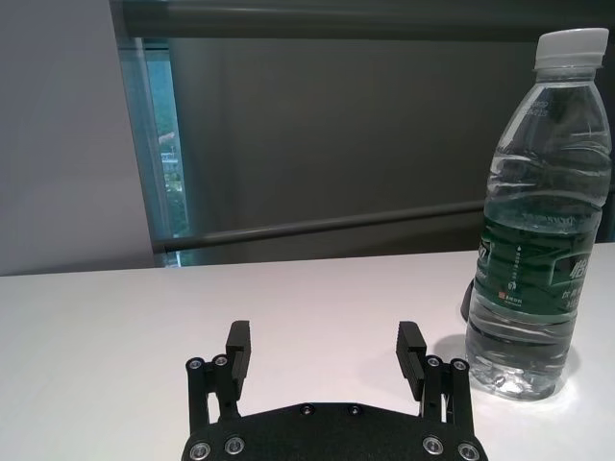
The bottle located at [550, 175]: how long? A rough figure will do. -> about 23 cm
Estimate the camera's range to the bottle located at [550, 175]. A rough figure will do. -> about 20 cm
